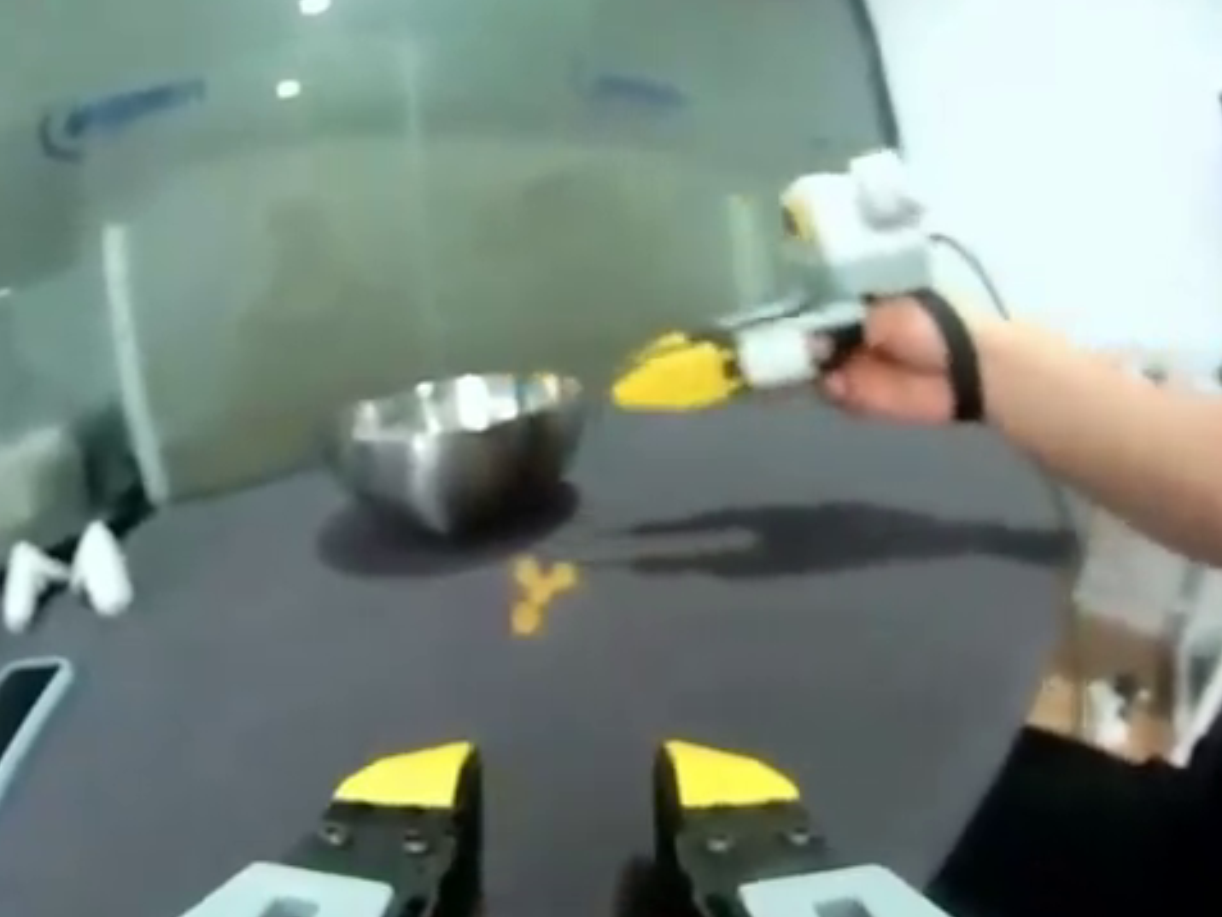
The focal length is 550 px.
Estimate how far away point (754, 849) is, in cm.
6.8
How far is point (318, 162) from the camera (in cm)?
54.8
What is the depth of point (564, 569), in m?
0.319
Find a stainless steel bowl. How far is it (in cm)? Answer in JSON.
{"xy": [447, 454], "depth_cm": 30.7}
